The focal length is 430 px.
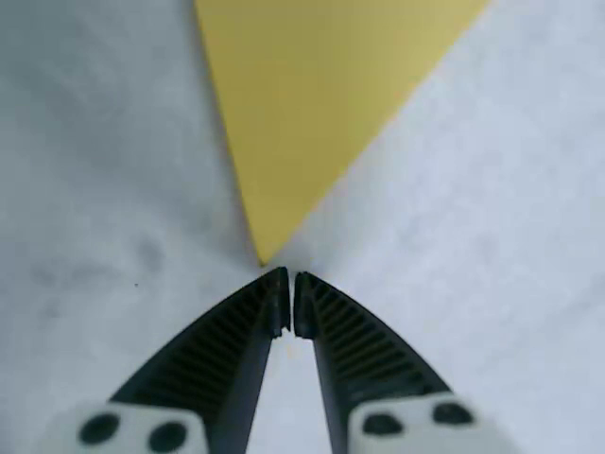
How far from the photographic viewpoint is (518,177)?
11.8 centimetres

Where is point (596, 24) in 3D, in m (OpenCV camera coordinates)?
(0.068, -0.044, 0.096)

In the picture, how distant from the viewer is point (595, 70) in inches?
3.99

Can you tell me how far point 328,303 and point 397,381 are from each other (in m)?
0.029

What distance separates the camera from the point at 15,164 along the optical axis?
0.393 feet

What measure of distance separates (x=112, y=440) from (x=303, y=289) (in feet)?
0.196

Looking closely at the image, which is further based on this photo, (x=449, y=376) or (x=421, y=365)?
(x=449, y=376)

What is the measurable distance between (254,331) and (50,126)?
0.250ft

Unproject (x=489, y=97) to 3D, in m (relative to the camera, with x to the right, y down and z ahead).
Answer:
(0.049, -0.031, 0.109)

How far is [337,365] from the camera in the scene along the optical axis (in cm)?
9.1

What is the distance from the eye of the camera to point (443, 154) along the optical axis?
0.389 feet

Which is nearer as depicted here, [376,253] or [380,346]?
[380,346]

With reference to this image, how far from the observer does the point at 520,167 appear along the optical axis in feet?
0.382

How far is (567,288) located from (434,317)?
40 millimetres

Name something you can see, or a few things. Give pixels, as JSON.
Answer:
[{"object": "yellow triangle", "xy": [312, 113]}]

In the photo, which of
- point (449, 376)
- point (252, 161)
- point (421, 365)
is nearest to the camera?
point (421, 365)

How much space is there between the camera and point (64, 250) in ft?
0.450

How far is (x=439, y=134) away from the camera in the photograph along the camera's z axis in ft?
0.380
